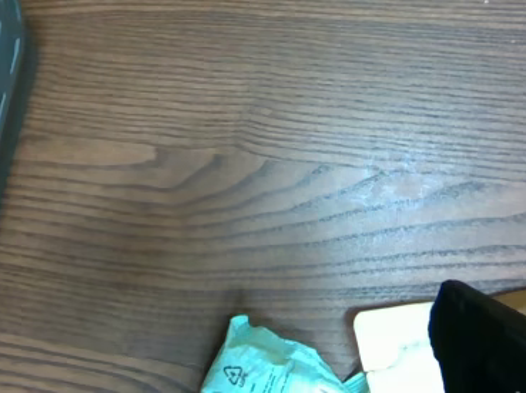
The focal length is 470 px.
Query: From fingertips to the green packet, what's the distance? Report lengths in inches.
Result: 6.4
